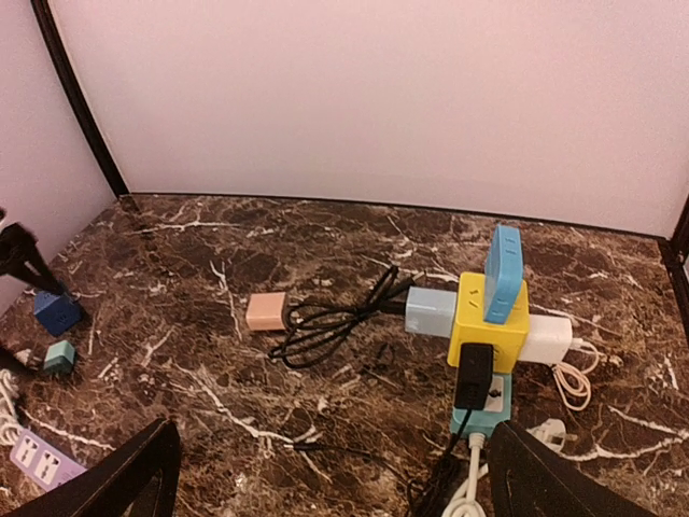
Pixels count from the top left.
Which way would a fan aimed from the purple power strip at the yellow block seen at <469, 329> push the air, right or left as seen by the camera?

right

From the camera's view, which side of the purple power strip should I push, left or right, to slide it toward the yellow block seen at <469, 329>?

left

If your eyes travel up the frame, which of the purple power strip or the yellow block seen at <469, 329> is the final one they meet?

the yellow block

